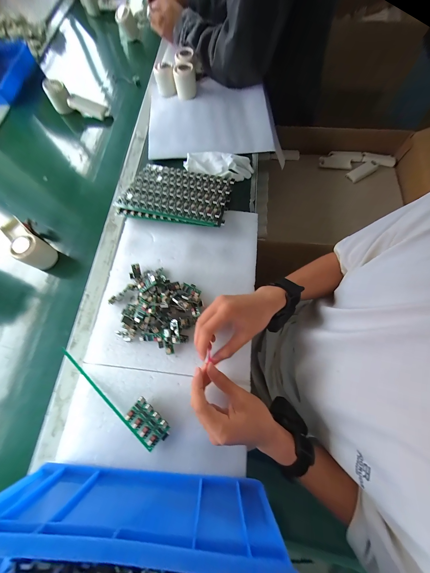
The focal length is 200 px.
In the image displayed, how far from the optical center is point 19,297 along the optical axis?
0.879m

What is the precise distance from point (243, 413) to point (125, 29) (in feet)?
3.855

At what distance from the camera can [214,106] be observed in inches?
22.01

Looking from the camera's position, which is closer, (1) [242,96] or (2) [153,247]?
(2) [153,247]

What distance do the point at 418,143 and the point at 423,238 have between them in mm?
664

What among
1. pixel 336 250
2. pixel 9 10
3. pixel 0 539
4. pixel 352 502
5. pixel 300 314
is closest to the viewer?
pixel 0 539

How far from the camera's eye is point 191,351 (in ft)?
1.089

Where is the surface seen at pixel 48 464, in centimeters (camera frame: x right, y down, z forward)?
(-24.1, 25.8, 28.7)

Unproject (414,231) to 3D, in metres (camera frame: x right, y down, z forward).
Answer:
(0.211, -0.058, 0.209)

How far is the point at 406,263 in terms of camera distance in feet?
0.698

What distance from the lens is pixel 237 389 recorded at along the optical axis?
0.898ft

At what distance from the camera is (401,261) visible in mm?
218

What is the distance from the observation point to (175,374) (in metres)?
0.322

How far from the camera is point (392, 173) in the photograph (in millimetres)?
657

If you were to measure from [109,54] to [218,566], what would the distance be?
1501mm

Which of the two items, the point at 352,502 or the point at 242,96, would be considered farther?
the point at 242,96

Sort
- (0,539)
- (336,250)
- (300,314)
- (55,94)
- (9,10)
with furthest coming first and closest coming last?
(9,10)
(55,94)
(300,314)
(336,250)
(0,539)

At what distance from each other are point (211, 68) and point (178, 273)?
0.624 metres

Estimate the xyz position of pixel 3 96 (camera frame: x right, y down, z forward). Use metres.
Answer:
(-0.626, -0.563, 0.586)

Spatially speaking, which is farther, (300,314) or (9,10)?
(9,10)

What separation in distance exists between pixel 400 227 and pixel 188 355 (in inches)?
13.10

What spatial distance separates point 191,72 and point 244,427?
2.662 ft

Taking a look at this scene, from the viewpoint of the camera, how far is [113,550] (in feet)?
0.554
